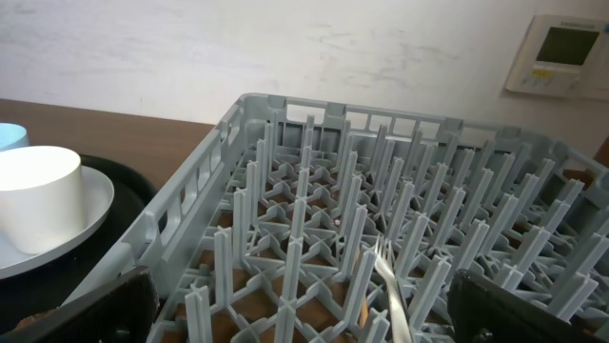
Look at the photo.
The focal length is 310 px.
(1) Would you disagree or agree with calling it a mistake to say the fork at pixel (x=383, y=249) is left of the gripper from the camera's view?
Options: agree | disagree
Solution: agree
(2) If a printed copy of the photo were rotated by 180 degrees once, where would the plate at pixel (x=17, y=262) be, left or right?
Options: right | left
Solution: right
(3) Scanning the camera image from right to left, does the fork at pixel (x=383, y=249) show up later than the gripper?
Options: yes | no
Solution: no
